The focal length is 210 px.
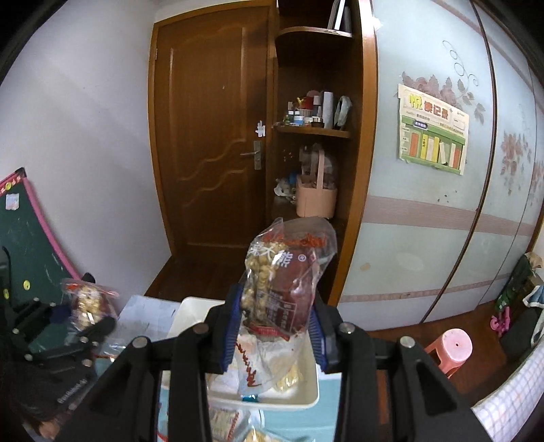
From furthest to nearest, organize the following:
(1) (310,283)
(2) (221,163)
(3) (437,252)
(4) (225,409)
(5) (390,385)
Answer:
(2) (221,163) > (3) (437,252) > (4) (225,409) > (1) (310,283) > (5) (390,385)

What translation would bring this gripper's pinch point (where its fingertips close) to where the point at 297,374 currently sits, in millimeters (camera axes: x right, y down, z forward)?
(51, 253, 227)

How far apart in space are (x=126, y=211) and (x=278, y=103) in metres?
1.158

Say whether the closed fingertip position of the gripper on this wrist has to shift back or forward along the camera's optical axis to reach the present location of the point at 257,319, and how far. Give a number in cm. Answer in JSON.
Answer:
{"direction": "back", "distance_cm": 3.5}

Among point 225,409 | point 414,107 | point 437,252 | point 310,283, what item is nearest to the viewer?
point 310,283

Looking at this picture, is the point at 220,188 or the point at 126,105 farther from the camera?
the point at 220,188

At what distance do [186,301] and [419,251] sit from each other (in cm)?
99.3

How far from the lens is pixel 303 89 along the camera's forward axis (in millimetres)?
1016

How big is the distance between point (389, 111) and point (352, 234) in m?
0.498

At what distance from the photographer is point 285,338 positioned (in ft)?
0.304

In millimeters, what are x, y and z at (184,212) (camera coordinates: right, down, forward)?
(-686, -170, 1511)

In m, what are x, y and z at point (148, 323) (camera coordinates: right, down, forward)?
(-0.351, 0.253, 0.476)

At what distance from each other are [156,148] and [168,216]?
0.560m

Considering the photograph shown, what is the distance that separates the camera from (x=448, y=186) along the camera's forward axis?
25.49 inches

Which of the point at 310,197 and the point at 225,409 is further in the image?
the point at 310,197

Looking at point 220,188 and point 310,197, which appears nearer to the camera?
point 310,197

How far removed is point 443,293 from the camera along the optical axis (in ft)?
3.169

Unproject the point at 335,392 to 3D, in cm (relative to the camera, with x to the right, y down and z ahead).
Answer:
(13.6, 34.2, 33.7)

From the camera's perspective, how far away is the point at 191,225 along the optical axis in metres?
1.569

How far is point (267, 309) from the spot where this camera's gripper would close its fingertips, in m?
0.037

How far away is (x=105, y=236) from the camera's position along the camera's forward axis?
905mm

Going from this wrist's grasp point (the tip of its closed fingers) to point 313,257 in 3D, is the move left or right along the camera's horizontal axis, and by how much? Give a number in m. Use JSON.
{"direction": "right", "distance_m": 0.019}

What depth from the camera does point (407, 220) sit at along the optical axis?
0.752 meters

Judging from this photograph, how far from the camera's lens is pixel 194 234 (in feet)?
5.268

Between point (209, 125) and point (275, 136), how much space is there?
44.2cm

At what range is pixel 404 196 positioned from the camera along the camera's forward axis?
700mm

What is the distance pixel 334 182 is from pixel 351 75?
47.1cm
